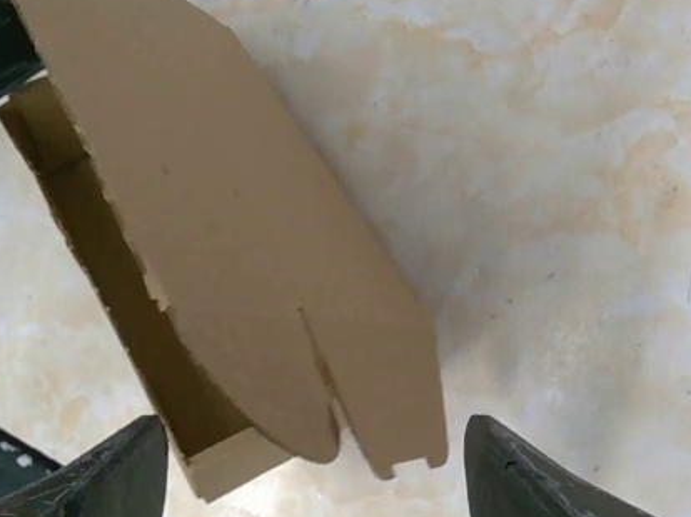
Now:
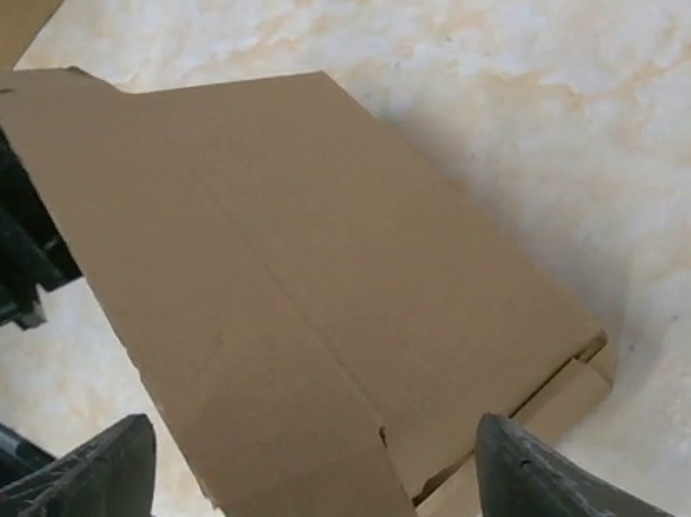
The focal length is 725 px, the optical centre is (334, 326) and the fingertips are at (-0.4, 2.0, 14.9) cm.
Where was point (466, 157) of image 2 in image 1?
[369, 104]
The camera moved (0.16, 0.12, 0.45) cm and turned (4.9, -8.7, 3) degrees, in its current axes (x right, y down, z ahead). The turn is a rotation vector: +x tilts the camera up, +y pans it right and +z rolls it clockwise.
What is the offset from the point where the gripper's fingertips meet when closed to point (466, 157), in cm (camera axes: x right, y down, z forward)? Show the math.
Same point in image 1: (369, 104)
Lens distortion: small
Without the rotation = (369, 104) rotated by (-4.9, 8.7, -3) degrees = (469, 163)
Parallax in y = 163 - 157 = 6 px, too small to triangulate
Depth ≈ 32.3 cm
Right of the camera = (x - centre x) · depth / focal length = (466 - 334) · 32.3 / 725 = 5.9 cm
Down from the camera = (y - centre y) · depth / focal length = (157 - 326) · 32.3 / 725 = -7.5 cm
From the fingertips = (right, down, depth) - fingertips = (5.9, -7.5, 32.3) - (-0.4, 2.0, 14.9) = (6.3, -9.5, 17.4) cm
Would closing now pinch that exact spot? no
